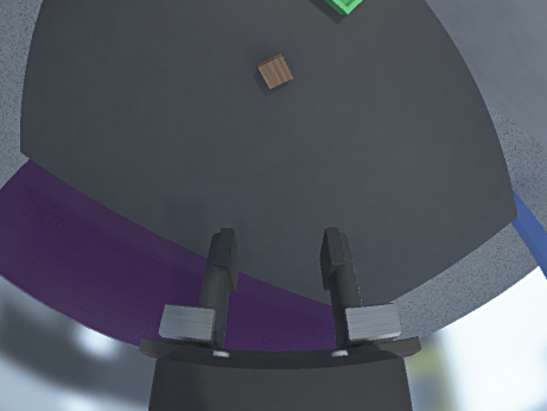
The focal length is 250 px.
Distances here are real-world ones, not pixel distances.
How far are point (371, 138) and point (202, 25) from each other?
0.313 m

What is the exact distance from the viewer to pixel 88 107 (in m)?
0.326

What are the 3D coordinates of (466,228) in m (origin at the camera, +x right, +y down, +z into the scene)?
(0.532, 0.063, 0.536)

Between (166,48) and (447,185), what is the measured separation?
22.85 inches

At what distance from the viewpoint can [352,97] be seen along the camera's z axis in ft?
1.102

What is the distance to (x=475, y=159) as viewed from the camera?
394 millimetres

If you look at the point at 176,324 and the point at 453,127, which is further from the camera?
the point at 453,127

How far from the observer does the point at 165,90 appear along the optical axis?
0.325 meters

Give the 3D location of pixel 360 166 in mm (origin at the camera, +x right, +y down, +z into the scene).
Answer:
(154, -69, 419)

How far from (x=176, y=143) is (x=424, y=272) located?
0.771 meters

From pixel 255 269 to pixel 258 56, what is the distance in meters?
0.492

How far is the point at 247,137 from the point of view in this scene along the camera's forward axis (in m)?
0.383

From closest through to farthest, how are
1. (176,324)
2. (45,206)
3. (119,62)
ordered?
(176,324) → (119,62) → (45,206)

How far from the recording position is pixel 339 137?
38.1cm

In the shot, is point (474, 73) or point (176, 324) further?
point (474, 73)

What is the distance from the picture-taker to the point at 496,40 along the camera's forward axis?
381 mm

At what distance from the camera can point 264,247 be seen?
0.565 metres

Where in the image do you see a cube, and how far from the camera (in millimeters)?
[275,70], 283 millimeters
